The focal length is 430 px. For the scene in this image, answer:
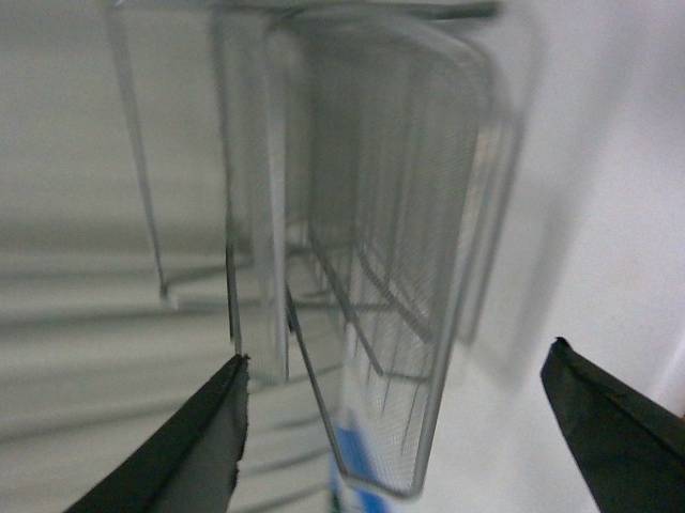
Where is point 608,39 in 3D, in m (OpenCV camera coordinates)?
(0.125, -0.105, 0.199)

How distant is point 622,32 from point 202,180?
457 mm

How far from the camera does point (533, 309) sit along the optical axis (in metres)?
0.29

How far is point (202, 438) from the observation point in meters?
0.08

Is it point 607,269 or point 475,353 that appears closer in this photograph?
point 607,269

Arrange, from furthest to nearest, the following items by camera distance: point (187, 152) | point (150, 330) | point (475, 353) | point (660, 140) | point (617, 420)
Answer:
point (150, 330)
point (187, 152)
point (475, 353)
point (660, 140)
point (617, 420)

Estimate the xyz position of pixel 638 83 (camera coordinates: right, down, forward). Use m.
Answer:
(0.133, -0.080, 0.190)

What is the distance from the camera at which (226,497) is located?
0.287 ft

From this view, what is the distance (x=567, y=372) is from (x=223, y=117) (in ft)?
1.63

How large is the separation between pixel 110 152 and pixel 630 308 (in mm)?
512

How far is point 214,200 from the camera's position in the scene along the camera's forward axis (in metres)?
0.55

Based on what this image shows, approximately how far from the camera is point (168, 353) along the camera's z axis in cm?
61.0

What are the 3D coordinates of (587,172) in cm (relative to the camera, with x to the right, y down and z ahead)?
(13.0, -4.8, 22.6)

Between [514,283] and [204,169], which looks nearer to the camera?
[514,283]

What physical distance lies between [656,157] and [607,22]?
0.07 metres

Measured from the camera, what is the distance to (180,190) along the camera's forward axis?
0.53 m

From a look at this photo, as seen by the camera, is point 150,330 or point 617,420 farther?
point 150,330

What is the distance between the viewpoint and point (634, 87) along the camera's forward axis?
0.629 feet

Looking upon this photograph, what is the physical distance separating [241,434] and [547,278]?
236 millimetres

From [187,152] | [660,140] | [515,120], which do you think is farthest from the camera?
[187,152]

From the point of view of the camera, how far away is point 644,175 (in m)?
0.20

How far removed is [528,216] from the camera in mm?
279

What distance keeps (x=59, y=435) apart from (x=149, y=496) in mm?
675
